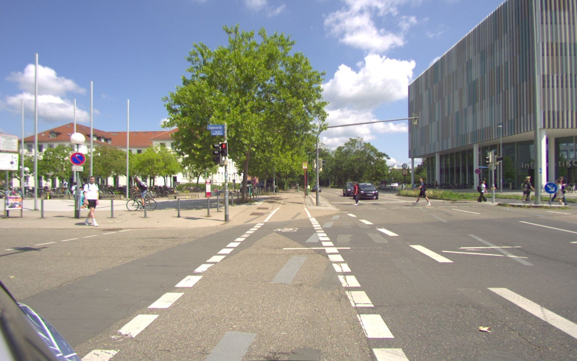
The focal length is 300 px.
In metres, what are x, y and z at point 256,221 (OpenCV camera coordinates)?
(-1.07, 1.59, 11.60)

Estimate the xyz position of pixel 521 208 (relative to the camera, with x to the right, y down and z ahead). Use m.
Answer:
(11.47, 1.36, 14.48)

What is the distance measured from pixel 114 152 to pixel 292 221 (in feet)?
105

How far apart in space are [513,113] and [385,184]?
1313 inches

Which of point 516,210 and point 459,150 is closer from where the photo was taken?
point 516,210

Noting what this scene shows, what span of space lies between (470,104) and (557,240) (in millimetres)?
56123

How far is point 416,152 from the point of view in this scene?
7805cm

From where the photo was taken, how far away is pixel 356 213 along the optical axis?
14422 millimetres

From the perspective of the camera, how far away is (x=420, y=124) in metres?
75.1

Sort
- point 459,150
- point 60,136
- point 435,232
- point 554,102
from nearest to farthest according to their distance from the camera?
point 435,232 → point 554,102 → point 459,150 → point 60,136

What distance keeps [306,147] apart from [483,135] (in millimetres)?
40946

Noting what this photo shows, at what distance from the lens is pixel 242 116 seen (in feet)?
54.6

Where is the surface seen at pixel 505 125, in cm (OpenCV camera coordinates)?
(3307, -777, 4474)

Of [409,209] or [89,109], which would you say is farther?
[89,109]

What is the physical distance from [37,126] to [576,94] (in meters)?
57.2

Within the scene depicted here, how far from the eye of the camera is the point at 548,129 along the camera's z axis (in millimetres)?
41367

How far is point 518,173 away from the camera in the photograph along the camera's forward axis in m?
50.6

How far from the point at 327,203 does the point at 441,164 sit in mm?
64466

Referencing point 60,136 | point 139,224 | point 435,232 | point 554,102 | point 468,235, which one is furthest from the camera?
point 60,136

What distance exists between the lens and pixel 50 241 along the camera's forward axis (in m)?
7.59

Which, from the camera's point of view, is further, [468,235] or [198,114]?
[198,114]

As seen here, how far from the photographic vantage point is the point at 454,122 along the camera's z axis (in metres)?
59.0

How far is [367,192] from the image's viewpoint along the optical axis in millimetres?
28406
